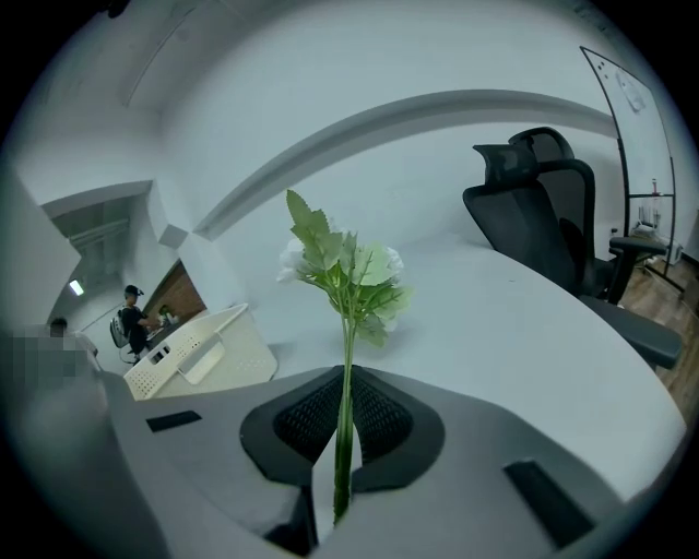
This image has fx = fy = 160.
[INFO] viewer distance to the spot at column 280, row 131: 71.3 centimetres
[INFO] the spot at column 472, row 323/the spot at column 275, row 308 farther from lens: the spot at column 275, row 308
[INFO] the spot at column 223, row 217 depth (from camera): 113.8 centimetres
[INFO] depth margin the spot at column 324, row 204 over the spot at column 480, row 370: 81.3 centimetres
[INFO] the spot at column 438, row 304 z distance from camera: 31.5 centimetres
